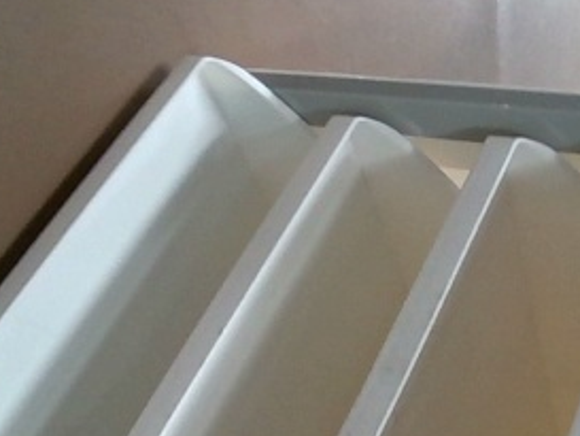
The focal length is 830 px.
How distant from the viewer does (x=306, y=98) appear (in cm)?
34.8

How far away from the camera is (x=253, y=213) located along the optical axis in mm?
380

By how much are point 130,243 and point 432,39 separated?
1.069 feet

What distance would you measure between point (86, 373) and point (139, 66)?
127mm

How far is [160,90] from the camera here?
346 millimetres

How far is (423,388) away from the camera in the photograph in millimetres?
264

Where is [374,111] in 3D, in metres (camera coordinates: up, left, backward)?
(0.042, -0.035, -0.334)

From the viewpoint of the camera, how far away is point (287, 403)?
28.6 centimetres

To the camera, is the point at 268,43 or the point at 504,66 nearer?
the point at 268,43

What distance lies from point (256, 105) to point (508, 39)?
423 mm

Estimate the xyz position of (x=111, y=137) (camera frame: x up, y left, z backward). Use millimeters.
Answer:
(32, 72, -345)

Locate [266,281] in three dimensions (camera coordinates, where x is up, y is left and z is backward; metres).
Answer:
(-0.023, 0.008, -0.289)

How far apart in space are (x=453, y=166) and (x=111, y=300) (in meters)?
0.146

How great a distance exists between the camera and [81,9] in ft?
1.066

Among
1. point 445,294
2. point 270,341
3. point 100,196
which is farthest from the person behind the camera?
point 100,196

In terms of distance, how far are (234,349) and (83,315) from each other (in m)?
0.070

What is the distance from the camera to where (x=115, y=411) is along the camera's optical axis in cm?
32.9

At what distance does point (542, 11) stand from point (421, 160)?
20.11 inches

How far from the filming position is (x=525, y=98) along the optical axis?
303 millimetres

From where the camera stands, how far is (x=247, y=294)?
282 millimetres

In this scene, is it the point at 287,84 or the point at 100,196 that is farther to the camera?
the point at 287,84

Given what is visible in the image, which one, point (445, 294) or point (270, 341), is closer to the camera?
point (445, 294)

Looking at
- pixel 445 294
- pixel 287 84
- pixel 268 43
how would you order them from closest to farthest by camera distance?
pixel 445 294
pixel 287 84
pixel 268 43
